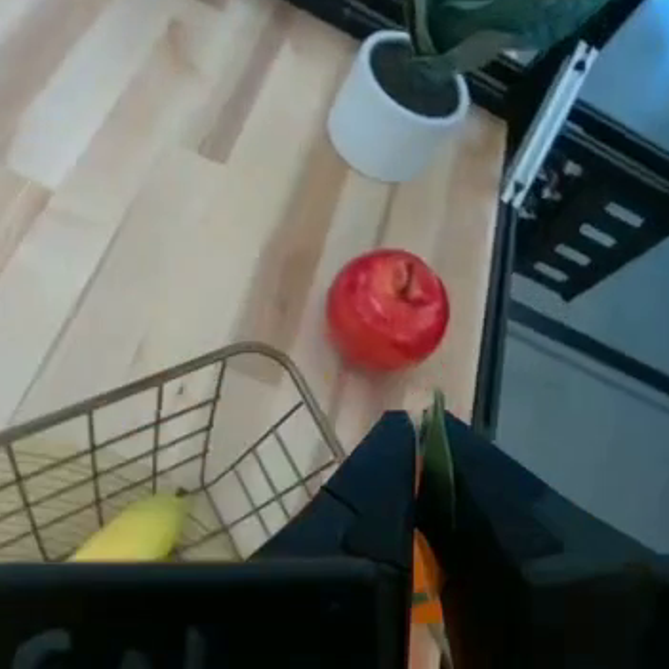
- If the apple tows the banana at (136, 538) behind it, which way is the pair heading in the image, left or right?
- right
- Using screen coordinates where y increases downward, is the dy needed to move a cursor from the apple to the banana negative or positive?
- positive
- From the camera's view, which side of the banana should I push, right or left, to slide it toward the apple?
- left
